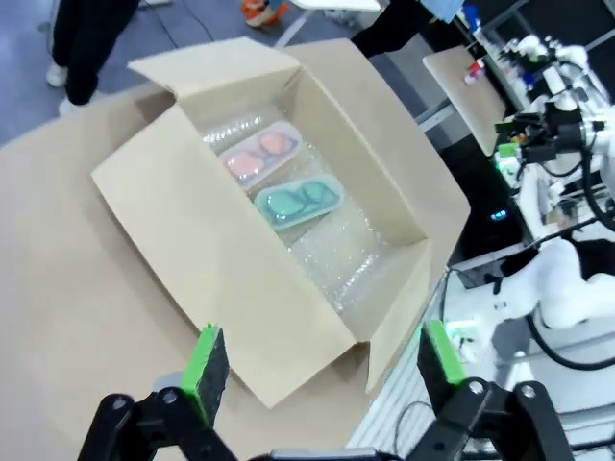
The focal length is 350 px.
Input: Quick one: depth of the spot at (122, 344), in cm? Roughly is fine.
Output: The spot at (122, 344) sits about 33 cm away.
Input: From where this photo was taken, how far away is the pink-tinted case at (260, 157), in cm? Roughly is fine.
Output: It's about 49 cm away.
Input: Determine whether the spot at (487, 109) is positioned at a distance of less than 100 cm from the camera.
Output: No
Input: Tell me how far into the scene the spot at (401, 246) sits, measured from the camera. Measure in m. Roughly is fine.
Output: I'd say 0.60 m.
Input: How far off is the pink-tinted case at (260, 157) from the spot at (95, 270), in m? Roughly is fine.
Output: Somewhere around 0.28 m.
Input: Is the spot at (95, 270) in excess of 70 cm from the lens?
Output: No
